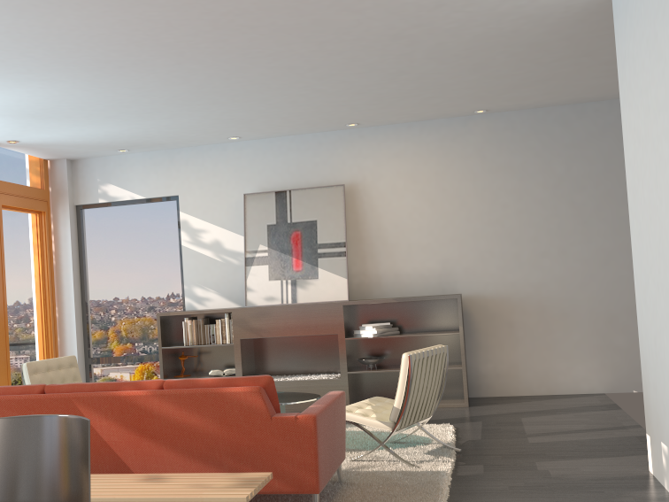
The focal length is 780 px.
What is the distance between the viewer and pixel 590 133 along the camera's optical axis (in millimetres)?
8716

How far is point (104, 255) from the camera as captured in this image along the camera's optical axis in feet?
32.0

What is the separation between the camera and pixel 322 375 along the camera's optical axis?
27.7 feet

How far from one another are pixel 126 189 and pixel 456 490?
20.4 ft

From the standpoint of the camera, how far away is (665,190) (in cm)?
428

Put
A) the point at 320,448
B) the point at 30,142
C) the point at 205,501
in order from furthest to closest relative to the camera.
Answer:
1. the point at 30,142
2. the point at 320,448
3. the point at 205,501

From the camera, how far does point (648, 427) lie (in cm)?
515

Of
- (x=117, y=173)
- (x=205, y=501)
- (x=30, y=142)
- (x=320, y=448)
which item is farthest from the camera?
(x=117, y=173)

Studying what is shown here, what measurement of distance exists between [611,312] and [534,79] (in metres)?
2.75

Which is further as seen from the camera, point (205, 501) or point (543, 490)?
point (543, 490)

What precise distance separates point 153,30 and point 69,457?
3.63 meters

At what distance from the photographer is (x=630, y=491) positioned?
4732 mm

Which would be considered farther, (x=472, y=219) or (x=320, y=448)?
(x=472, y=219)

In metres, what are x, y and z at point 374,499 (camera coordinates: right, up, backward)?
(0.24, -1.49, -4.71)

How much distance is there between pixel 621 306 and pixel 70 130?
242 inches

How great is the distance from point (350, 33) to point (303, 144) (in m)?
3.59

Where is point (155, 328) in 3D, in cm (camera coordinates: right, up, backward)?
(-222, -96, -960)

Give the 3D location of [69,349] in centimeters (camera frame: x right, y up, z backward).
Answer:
(-330, -122, -957)

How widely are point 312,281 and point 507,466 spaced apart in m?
3.81

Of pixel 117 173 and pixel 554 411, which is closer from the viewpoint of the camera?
pixel 554 411

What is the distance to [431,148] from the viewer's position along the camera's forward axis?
29.6 ft

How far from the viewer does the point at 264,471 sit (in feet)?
14.2

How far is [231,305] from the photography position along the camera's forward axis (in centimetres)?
936
